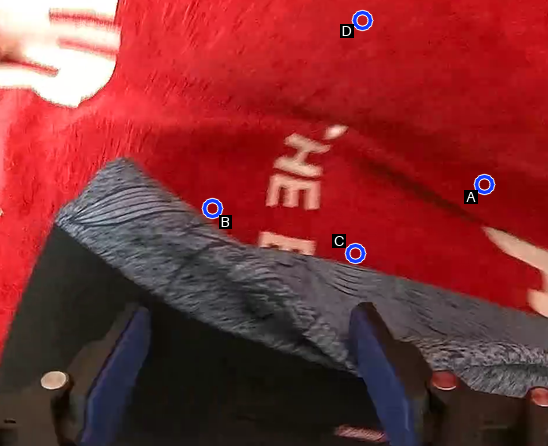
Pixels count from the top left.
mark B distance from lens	21cm.
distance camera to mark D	16cm.
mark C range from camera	22cm.
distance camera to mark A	21cm.
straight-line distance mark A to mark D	14cm.
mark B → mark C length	9cm.
